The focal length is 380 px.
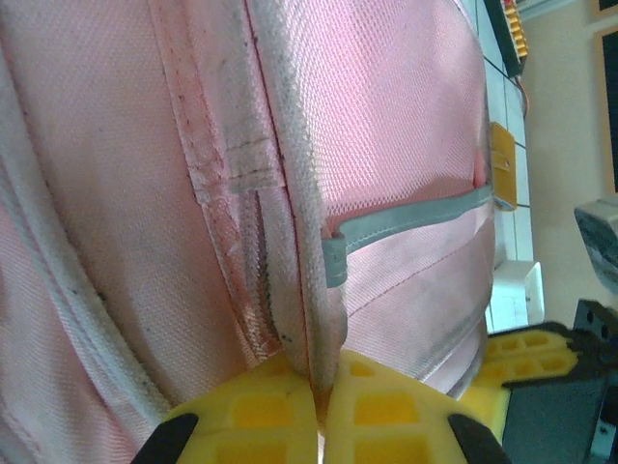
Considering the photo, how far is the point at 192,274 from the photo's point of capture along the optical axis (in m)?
0.108

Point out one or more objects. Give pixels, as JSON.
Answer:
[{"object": "grey strip", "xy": [415, 217]}]

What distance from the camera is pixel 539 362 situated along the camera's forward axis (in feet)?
0.557

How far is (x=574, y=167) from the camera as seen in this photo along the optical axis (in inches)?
25.72

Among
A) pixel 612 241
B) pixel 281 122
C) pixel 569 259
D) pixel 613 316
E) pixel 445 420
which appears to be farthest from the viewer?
pixel 569 259

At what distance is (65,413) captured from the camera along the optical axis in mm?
99

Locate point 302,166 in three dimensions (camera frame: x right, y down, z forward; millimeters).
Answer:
(-1, -15, 85)

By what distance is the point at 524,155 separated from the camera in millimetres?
638

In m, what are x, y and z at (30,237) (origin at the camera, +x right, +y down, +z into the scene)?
(-0.066, 0.001, 0.090)

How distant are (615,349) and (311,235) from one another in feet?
0.528

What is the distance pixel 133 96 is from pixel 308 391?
3.39 inches

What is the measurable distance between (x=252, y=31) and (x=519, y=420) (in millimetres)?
178

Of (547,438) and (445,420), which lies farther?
(547,438)

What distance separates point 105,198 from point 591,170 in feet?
2.505

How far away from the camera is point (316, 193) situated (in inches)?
3.49

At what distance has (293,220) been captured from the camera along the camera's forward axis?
0.287 ft

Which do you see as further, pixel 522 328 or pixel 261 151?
pixel 522 328

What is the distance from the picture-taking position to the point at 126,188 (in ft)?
0.331
